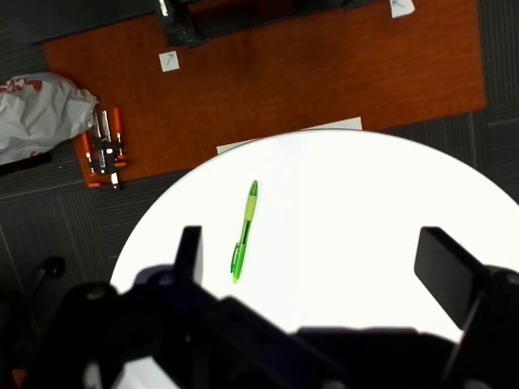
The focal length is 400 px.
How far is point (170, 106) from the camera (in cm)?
122.6
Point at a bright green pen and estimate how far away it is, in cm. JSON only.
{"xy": [239, 253], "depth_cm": 50.9}
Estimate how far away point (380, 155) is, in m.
0.46
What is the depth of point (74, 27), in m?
0.44
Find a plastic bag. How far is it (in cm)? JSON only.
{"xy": [32, 114], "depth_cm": 102.6}
